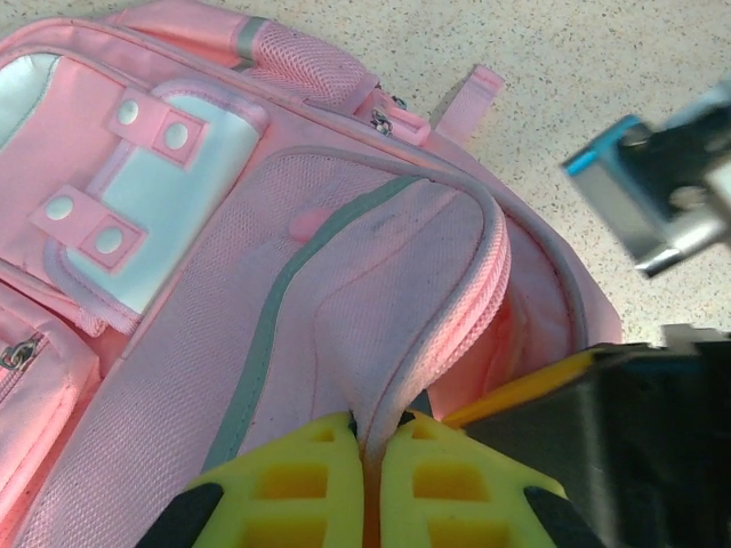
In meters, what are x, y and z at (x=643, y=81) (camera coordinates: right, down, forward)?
(0.244, -0.168, 0.385)

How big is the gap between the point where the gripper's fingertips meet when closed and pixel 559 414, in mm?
49

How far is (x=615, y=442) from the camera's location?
4.03 inches

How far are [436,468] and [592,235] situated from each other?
13.27 inches

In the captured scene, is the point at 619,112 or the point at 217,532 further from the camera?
the point at 619,112

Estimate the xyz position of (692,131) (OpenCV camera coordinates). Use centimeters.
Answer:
(7.7, -3.3, 10.4)

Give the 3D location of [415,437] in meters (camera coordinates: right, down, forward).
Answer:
(0.009, 0.029, 0.079)

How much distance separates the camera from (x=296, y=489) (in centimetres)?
7.1

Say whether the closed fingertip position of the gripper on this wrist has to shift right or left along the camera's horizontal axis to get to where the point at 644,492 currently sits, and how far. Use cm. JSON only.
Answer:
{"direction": "right", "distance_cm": 6.2}

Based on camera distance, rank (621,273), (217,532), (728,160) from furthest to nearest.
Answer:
(621,273) > (728,160) > (217,532)

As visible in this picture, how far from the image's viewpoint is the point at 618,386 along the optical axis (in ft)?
0.338

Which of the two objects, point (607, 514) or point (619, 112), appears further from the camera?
point (619, 112)

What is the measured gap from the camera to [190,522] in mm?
55

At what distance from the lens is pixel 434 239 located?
0.110m

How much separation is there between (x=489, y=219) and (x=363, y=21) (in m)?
0.318

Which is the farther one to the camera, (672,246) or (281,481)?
(672,246)

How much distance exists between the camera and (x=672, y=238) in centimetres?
10.6

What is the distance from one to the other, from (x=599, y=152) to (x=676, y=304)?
12.19 inches

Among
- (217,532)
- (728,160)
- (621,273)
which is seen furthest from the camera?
(621,273)

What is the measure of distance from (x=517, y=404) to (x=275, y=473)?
0.238ft

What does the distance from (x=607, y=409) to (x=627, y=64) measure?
1.297ft

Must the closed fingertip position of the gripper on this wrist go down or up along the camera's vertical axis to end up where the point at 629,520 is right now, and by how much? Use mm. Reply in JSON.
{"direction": "down", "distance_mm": 22}

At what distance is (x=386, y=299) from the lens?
0.348 feet

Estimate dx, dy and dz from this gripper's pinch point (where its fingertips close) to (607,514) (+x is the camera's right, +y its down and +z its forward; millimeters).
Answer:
(54, 21, 8)

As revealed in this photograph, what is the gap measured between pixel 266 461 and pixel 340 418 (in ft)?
0.061

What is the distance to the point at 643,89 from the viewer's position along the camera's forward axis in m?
0.384

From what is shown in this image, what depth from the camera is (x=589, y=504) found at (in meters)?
0.103
